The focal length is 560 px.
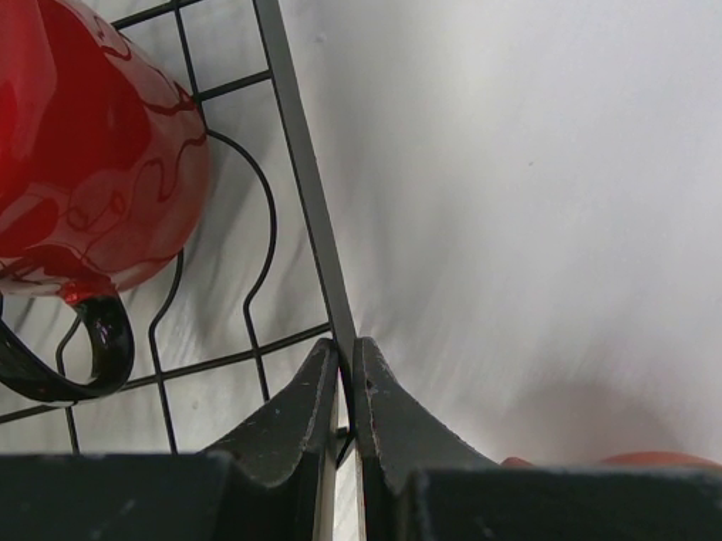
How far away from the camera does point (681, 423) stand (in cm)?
18.5

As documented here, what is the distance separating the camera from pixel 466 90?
0.20m

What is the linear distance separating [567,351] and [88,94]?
163 mm

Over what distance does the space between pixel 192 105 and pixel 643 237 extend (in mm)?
159

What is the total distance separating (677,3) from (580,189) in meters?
0.07

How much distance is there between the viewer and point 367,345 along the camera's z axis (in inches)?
5.32

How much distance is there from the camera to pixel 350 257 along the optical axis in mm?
205

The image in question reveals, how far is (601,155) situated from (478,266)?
0.189ft

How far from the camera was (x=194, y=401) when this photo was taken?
210 millimetres

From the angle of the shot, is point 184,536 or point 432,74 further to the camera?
point 432,74

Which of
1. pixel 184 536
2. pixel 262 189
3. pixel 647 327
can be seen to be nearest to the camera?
pixel 184 536

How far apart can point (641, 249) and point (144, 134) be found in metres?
0.16

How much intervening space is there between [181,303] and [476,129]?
0.419 feet

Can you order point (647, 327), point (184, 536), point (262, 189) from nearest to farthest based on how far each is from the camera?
1. point (184, 536)
2. point (647, 327)
3. point (262, 189)

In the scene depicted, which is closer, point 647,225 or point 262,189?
point 647,225

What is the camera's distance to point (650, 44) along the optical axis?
19.4 centimetres

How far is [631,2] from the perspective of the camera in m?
0.20

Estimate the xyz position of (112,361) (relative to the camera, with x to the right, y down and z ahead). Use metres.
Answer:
(-0.072, 0.026, 0.161)

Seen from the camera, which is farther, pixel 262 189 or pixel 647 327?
pixel 262 189

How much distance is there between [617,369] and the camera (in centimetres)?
18.9

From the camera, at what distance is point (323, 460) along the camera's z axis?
7.3cm

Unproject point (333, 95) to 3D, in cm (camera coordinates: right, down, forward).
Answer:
(-1.0, -6.5, 20.9)

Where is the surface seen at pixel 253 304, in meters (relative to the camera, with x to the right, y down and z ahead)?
(-0.040, 0.013, 0.208)
